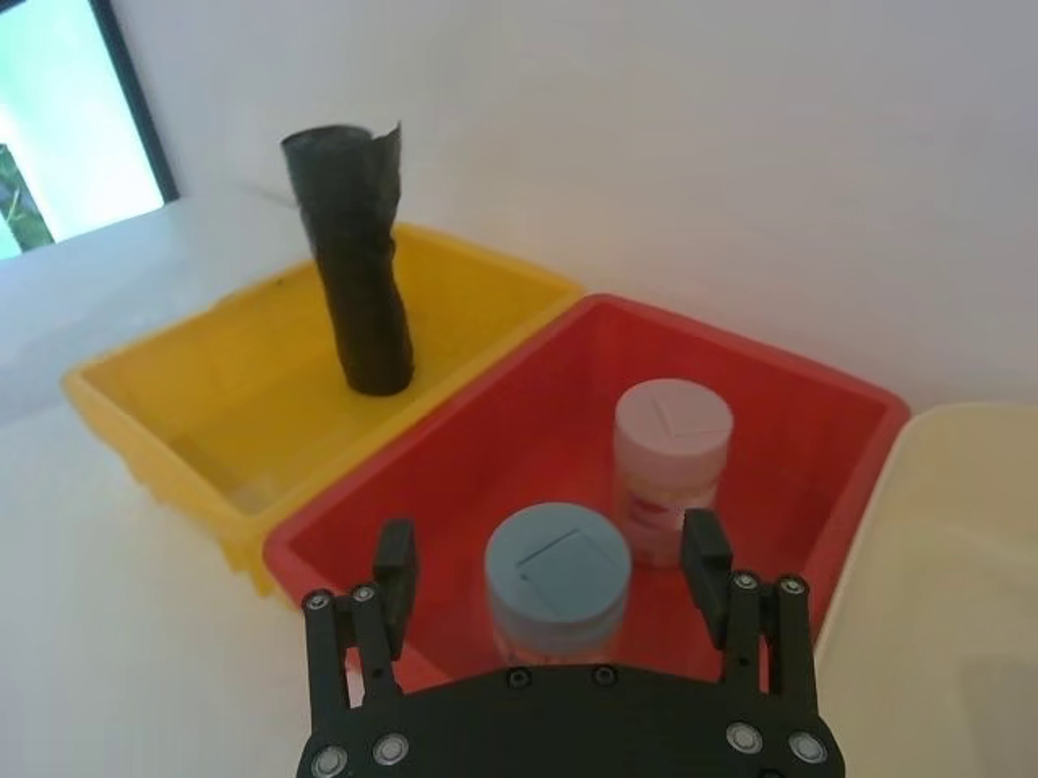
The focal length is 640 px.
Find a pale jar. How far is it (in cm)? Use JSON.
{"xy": [669, 470], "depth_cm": 26.9}
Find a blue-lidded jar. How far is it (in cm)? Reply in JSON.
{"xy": [557, 577], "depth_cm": 21.7}
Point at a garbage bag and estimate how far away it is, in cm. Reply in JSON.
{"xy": [360, 268], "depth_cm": 35.6}
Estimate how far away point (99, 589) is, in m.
0.32
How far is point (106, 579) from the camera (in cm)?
32.2
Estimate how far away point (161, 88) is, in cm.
67.8
